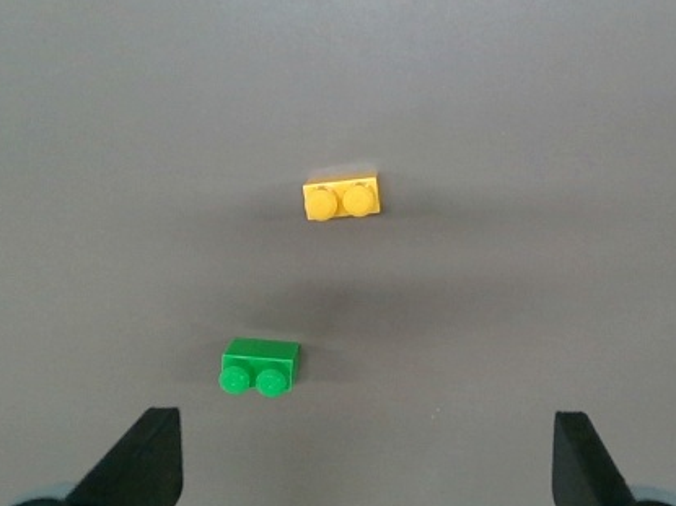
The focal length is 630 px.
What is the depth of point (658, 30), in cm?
55.4
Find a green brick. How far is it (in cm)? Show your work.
Pixel: (261, 366)
Edges: (221, 364), (296, 371)
Apparent size = √((296 - 221)² + (371 - 364)²) = 75 px
Physical size ≈ 6.5 cm
Depth = focal length · physical size / apparent size = 630 · 6.5 / 75 = 54.6 cm
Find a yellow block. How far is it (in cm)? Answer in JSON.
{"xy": [341, 199], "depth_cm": 53.2}
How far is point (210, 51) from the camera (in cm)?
54.5
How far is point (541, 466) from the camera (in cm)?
62.8
